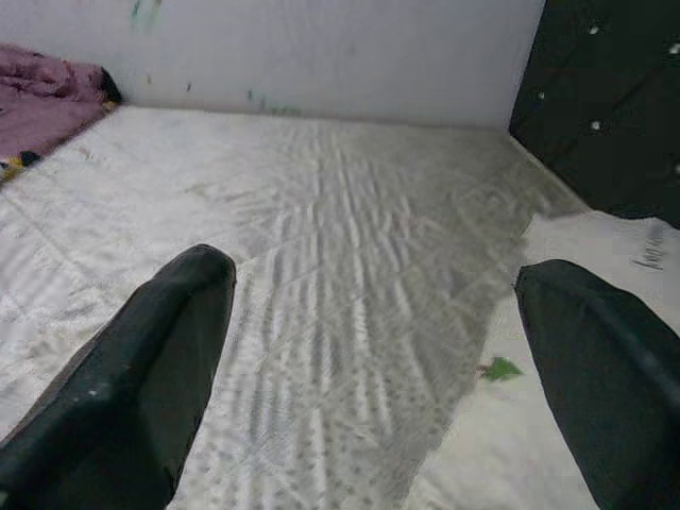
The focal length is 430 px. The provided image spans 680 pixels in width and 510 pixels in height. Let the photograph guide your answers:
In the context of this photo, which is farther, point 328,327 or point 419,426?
point 328,327

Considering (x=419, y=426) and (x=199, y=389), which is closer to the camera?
(x=199, y=389)

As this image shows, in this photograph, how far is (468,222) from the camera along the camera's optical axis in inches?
35.98

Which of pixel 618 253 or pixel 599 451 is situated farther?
pixel 618 253

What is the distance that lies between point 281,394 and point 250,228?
0.38 metres

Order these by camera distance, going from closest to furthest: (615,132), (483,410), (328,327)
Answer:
(483,410) < (328,327) < (615,132)

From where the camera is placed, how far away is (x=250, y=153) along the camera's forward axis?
43.58 inches

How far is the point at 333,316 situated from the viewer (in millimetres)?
652

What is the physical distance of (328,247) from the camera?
0.80m

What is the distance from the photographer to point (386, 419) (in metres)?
0.52

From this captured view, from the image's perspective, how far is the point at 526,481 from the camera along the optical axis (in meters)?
0.36

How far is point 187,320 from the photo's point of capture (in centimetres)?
7.4

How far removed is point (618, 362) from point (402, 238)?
78.0 centimetres

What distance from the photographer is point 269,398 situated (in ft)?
1.72

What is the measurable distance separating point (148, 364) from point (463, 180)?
1093mm

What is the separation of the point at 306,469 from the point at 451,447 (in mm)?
154

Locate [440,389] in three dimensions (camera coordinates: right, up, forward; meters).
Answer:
(0.131, -0.178, 0.559)

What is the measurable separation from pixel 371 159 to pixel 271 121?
367 millimetres

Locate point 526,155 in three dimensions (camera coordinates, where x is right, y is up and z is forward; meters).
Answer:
(0.538, 0.275, 1.242)

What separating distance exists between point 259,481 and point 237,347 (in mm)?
186

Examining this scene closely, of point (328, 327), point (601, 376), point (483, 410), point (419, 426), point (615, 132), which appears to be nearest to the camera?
point (601, 376)

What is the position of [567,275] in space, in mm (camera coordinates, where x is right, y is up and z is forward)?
(47, -5, 90)

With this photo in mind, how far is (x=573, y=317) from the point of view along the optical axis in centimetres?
8.1
